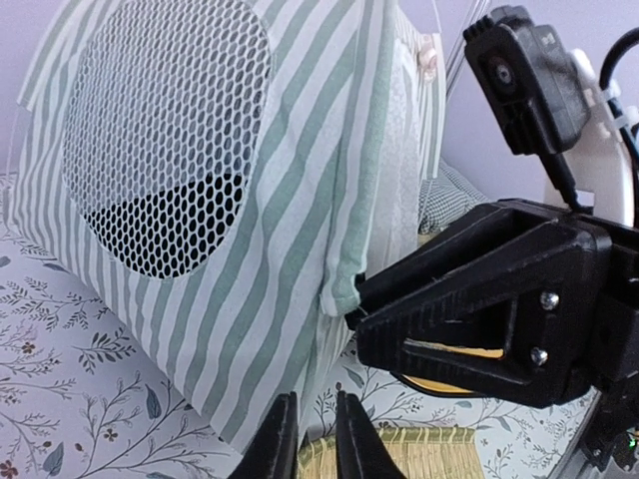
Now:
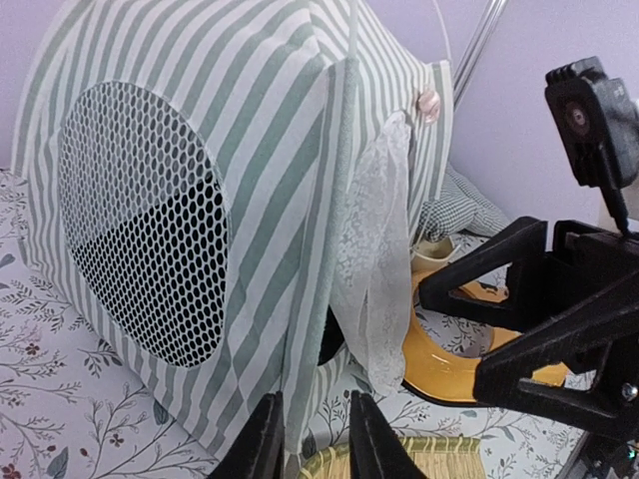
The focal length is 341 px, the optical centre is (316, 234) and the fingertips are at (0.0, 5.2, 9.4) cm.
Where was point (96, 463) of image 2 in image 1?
[90, 458]
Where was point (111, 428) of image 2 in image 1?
[105, 423]
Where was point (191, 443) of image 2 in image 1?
[183, 437]
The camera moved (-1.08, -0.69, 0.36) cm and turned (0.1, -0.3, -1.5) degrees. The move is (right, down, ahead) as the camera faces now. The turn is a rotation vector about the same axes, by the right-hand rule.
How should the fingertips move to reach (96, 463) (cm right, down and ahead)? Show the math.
Same point in image 1: (90, 458)
Lens distortion: too large to triangulate
Depth by eye ≈ 19.7 cm
Right of the camera ≈ -18.3 cm
Down from the camera ≈ 19.0 cm
Offset = (right, down, depth) − fingertips = (-18.3, 19.0, 19.7) − (0.0, 5.2, 9.4) = (-18.3, 13.8, 10.3) cm
Is that point where the fingertips would close? no
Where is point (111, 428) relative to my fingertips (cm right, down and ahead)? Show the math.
Same point in image 1: (105, 423)
Lens distortion: too large to triangulate
Depth by eye ≈ 22.5 cm
Right of the camera ≈ -17.8 cm
Down from the camera ≈ 16.8 cm
Offset = (right, down, depth) − fingertips = (-17.8, 16.8, 22.5) − (0.0, 5.2, 9.4) = (-17.8, 11.6, 13.1) cm
Is that point where the fingertips would close? no
